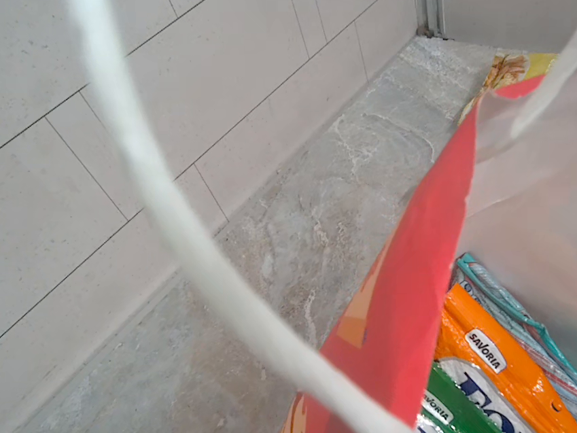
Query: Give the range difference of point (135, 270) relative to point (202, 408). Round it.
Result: About 15 cm.
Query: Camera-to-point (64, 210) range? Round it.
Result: About 50 cm.
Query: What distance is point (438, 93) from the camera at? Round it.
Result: About 63 cm.
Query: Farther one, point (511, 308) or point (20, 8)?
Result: Point (20, 8).
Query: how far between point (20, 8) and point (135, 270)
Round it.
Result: About 25 cm.
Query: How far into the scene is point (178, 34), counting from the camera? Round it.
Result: About 53 cm.
